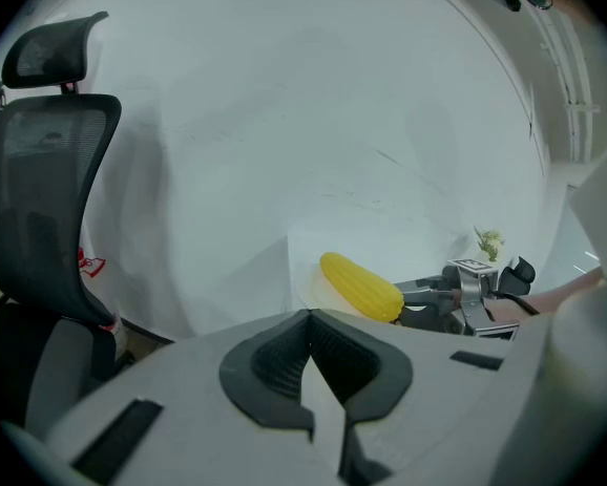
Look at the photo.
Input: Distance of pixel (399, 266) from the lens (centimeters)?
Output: 55.9
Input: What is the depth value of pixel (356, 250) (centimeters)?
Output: 50.7
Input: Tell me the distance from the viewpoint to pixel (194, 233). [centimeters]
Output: 42.6
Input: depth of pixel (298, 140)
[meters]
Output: 0.362
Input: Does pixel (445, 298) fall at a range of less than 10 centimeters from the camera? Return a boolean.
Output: false
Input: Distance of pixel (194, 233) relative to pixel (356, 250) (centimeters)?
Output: 51.2
